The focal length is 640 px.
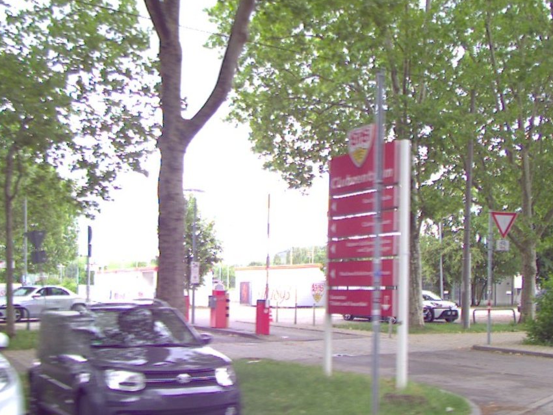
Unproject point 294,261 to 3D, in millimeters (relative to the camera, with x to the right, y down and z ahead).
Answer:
(1526, 4688, 57432)

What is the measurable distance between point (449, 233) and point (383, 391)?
49.5 metres

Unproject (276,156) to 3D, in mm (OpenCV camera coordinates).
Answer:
(-54, -2406, 32462)

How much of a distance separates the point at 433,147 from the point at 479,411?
16.6m

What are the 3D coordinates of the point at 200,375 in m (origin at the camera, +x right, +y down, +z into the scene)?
(-0.77, 1.63, 6.30)

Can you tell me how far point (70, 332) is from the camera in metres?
7.92

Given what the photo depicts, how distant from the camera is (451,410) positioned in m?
7.83

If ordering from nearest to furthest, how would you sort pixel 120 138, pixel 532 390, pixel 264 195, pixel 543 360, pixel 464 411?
pixel 464 411 < pixel 532 390 < pixel 543 360 < pixel 120 138 < pixel 264 195

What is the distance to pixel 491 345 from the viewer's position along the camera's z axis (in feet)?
57.4

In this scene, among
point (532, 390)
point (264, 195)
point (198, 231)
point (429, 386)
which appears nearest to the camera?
point (429, 386)

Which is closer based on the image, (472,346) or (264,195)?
(472,346)

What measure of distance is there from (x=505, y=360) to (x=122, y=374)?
34.8 ft

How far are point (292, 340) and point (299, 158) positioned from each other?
1552 cm

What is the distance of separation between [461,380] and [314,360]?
268cm

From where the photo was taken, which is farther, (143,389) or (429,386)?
(429,386)

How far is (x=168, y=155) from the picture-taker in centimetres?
1105

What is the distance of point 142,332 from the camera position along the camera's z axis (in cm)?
804

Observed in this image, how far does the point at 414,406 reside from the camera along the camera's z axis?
7828 millimetres

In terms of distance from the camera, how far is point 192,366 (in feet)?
20.7

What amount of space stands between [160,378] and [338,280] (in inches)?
202

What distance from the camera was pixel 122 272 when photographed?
57.3m

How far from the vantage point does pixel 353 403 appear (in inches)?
299

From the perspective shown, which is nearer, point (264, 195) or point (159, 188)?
point (159, 188)
